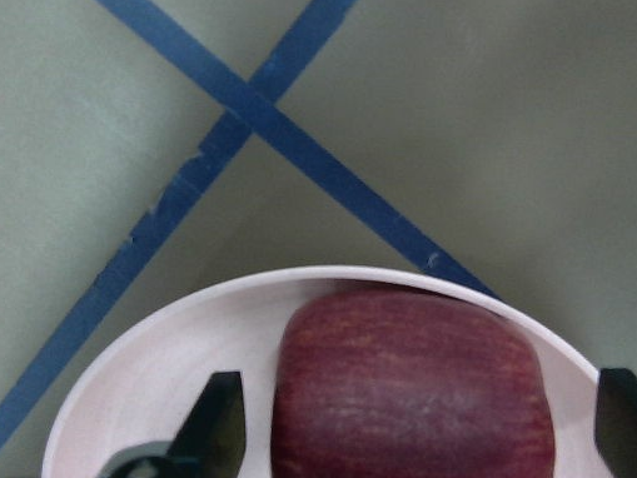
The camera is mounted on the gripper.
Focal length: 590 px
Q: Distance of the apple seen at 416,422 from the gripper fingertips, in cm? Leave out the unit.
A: 3.8
